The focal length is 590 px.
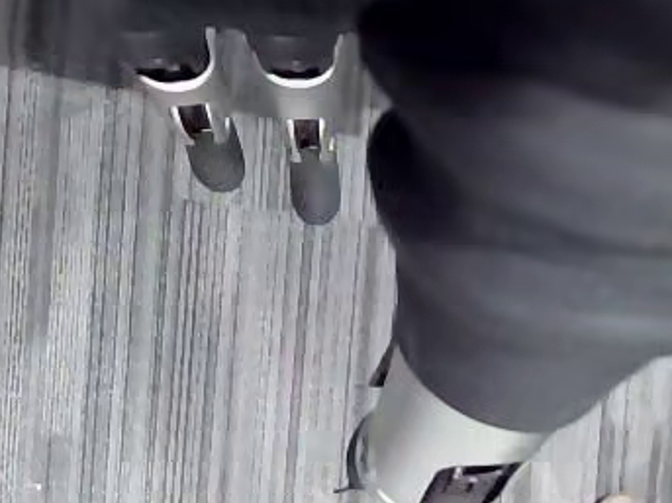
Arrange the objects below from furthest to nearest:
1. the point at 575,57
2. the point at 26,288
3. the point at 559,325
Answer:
1. the point at 26,288
2. the point at 559,325
3. the point at 575,57

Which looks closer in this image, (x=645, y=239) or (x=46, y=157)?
(x=645, y=239)

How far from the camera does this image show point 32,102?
589 millimetres

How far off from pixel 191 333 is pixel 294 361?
0.110 meters

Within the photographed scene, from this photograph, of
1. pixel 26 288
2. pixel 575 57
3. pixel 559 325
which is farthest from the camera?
pixel 26 288

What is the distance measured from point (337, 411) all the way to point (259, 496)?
120 mm

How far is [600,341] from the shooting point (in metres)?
0.099

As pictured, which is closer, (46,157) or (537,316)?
(537,316)

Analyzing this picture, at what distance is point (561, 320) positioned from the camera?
9.6 centimetres

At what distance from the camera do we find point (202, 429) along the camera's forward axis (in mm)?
611

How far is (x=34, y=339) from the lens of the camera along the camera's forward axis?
580 millimetres

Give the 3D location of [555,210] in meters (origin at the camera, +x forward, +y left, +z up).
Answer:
(0.084, -0.032, 0.006)

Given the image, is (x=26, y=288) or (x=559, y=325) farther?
(x=26, y=288)

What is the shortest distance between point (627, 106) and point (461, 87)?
0.072 feet

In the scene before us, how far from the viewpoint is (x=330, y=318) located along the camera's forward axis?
644 millimetres

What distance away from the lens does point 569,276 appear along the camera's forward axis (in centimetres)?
9.3

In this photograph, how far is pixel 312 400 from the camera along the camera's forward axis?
63.6cm

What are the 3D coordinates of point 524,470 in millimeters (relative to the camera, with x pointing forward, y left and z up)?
(678, -225, -264)

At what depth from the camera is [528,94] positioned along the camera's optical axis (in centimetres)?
7.9

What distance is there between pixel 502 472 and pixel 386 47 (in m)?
0.185

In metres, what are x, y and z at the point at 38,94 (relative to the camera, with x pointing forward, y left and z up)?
(0.590, 0.275, 0.143)

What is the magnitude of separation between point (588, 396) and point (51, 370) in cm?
57.2
